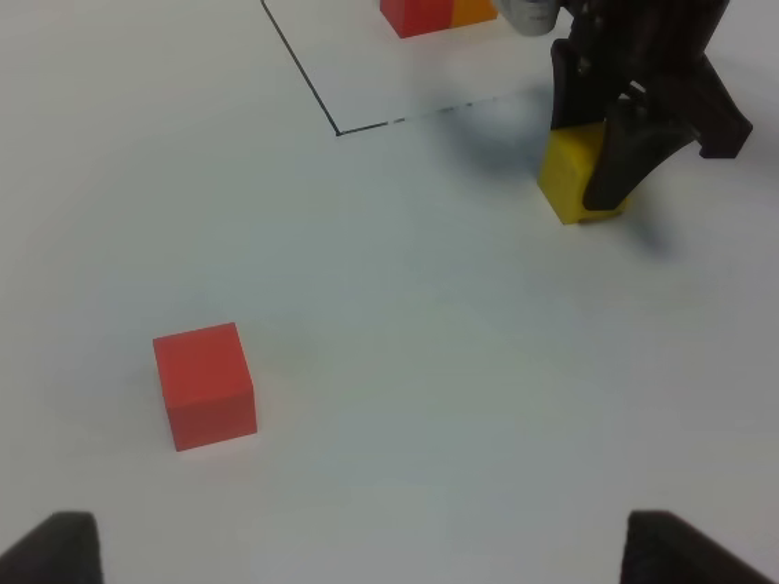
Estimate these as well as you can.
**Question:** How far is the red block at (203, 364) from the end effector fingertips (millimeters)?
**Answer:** roughly 272 millimetres

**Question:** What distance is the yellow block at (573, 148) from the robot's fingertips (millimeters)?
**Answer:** roughly 400 millimetres

